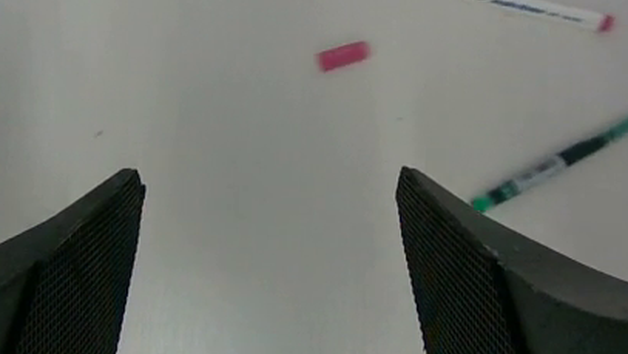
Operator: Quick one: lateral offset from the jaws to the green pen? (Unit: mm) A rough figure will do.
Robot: right 185 millimetres
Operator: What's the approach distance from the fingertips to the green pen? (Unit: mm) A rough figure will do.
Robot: 126 millimetres
